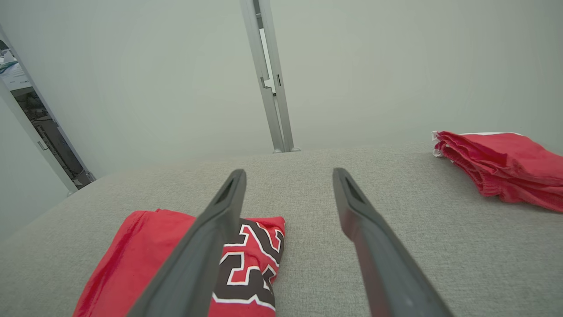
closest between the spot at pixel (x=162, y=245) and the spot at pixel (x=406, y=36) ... The spot at pixel (x=162, y=245)
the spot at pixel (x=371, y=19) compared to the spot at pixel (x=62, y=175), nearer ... The spot at pixel (x=371, y=19)
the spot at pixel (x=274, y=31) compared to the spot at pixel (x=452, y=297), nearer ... The spot at pixel (x=452, y=297)
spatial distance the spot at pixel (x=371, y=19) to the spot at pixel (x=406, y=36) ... 109 millimeters
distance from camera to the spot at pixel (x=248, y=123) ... 797 millimeters
